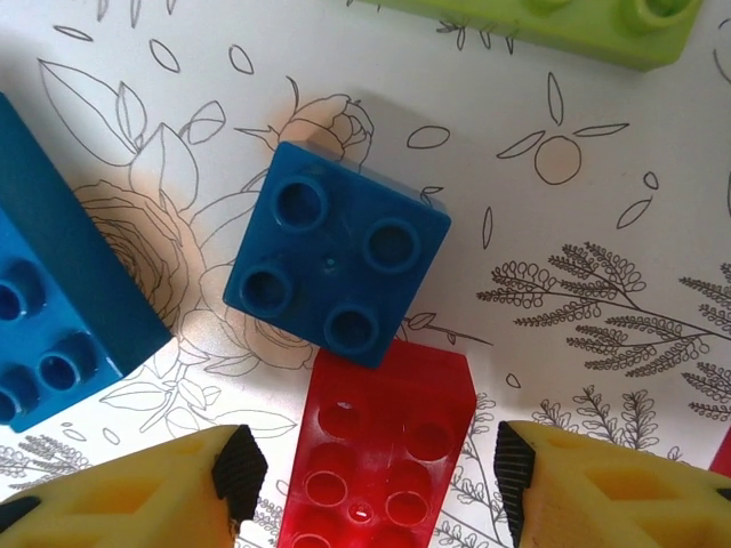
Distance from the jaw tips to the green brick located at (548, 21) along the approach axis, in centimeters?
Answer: 1.5 cm
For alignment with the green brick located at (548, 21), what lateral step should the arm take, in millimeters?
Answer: right: 29 mm
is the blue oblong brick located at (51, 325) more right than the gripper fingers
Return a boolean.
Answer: false
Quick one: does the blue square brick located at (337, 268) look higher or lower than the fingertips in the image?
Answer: higher
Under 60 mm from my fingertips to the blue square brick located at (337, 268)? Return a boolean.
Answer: true
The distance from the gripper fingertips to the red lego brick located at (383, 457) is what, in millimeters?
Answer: 4 mm
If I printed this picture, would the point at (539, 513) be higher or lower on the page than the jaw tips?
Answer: lower
